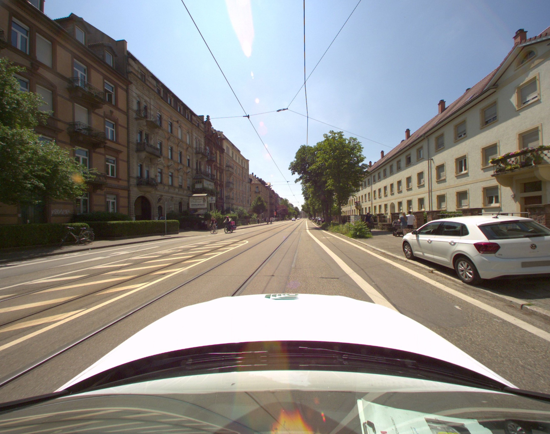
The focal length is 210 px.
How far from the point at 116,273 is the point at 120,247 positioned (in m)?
6.98

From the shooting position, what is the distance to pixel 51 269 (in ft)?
21.7

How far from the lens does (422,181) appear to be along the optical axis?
24.1 m

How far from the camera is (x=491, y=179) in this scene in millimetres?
14993

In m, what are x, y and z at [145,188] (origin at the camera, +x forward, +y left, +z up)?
(23.05, 14.89, 3.00)

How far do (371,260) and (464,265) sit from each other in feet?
8.37

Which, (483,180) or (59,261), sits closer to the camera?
(59,261)

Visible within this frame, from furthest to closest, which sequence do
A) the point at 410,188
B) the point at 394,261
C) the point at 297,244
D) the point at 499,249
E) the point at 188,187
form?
the point at 188,187 > the point at 410,188 > the point at 297,244 > the point at 394,261 > the point at 499,249

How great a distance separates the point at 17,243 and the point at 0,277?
248 inches

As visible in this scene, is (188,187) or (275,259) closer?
(275,259)

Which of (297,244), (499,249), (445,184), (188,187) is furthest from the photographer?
(188,187)

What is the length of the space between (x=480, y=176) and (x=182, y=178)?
34.2m

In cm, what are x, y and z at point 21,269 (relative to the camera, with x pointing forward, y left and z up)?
(650, 812, -167)

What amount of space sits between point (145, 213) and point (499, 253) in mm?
29934

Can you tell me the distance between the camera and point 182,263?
699cm

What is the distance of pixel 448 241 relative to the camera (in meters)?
5.19

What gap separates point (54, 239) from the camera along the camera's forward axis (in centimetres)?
1114

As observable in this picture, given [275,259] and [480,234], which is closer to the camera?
[480,234]

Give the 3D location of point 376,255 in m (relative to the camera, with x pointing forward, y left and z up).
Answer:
(8.03, -3.80, -1.53)

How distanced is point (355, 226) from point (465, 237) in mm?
9824

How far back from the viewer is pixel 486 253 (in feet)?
14.1

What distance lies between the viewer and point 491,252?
4242 millimetres

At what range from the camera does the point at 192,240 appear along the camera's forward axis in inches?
564
